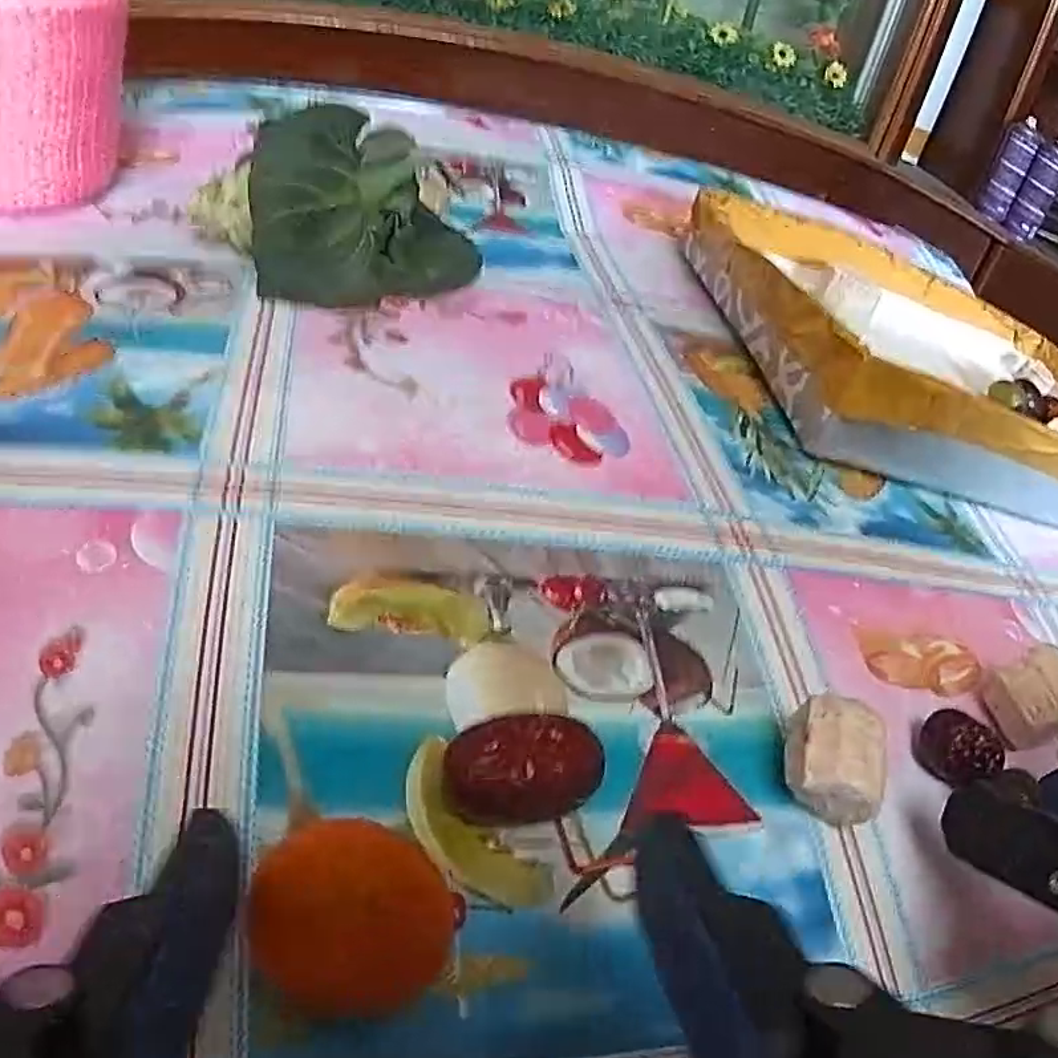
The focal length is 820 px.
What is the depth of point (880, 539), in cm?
25.7
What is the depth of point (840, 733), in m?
0.16
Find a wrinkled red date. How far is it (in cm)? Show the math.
Location: (526, 763)
Endpoints: (524, 714), (524, 825)
Apparent size = 825 - 714 = 111 px
Actual size ≈ 2.1 cm
Depth = focal length · actual size / apparent size = 820 · 2.1 / 111 = 15.5 cm
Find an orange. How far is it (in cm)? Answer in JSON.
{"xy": [351, 916], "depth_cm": 11.7}
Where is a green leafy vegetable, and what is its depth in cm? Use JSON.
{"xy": [355, 209], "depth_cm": 27.5}
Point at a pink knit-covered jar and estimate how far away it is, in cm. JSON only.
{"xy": [40, 7], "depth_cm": 22.8}
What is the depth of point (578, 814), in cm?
16.5
